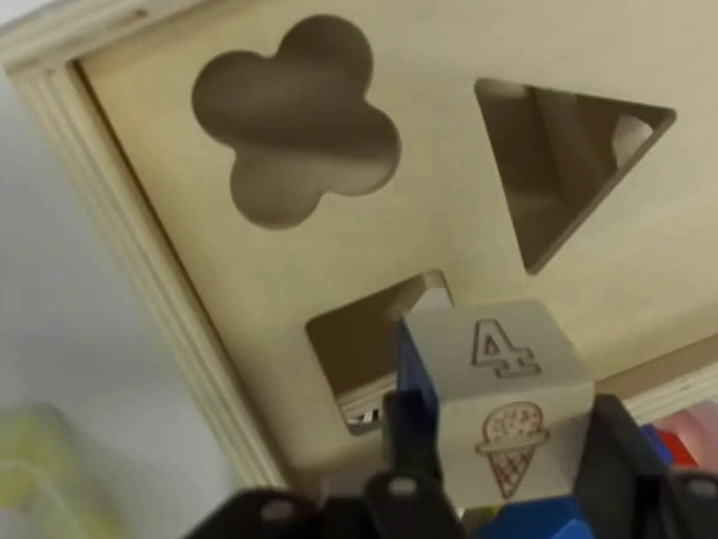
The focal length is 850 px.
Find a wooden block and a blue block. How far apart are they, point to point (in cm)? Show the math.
Wooden block: pixel (490, 363), depth ≈ 16.0 cm
Blue block: pixel (537, 537), depth ≈ 32.1 cm
Offset in the image plane ≈ 8.1 cm
Depth offset = 32.1 - 16.0 = 16.1 cm
Total distance = √(offset in the image plane² + depth offset²) = √(8.1² + 16.1²) = 18.0 cm
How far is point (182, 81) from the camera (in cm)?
17.9
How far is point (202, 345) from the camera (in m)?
0.199
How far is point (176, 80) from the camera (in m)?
0.179
